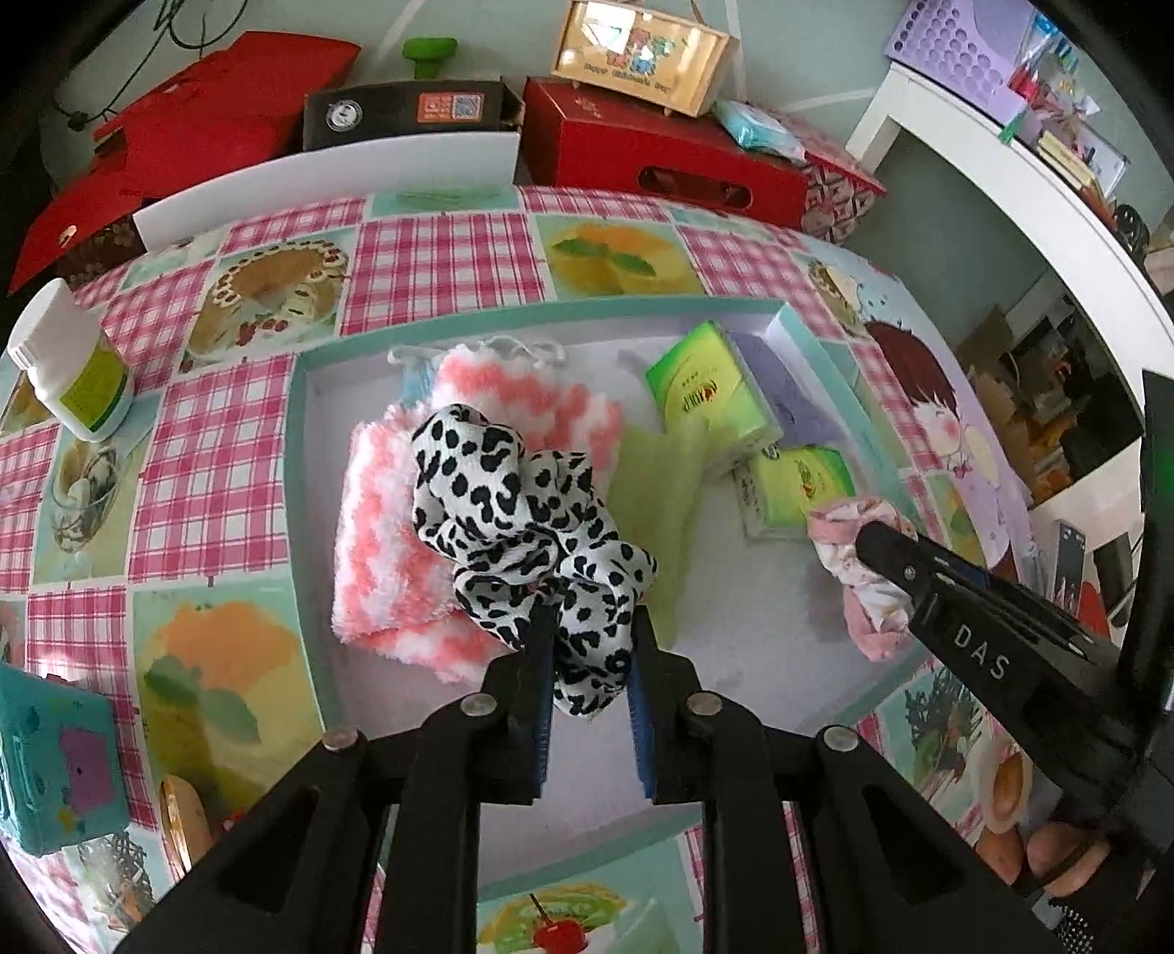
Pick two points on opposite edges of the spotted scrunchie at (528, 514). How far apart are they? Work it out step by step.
True size ≈ 4.8 cm
Edges: (457, 599), (604, 504)
Apparent size = √((604 - 457)² + (599 - 504)²) = 175 px
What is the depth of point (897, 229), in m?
0.706
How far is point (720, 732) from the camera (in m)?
0.068
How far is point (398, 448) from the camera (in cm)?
12.3
